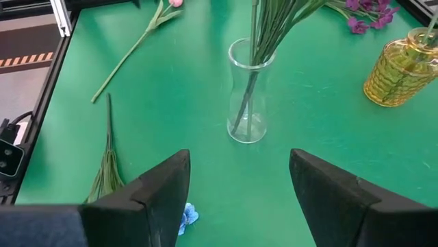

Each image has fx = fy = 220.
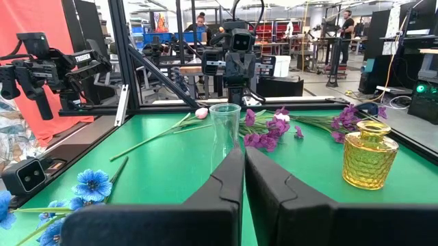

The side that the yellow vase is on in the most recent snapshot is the right.
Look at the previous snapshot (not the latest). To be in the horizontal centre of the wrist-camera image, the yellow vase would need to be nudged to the left.
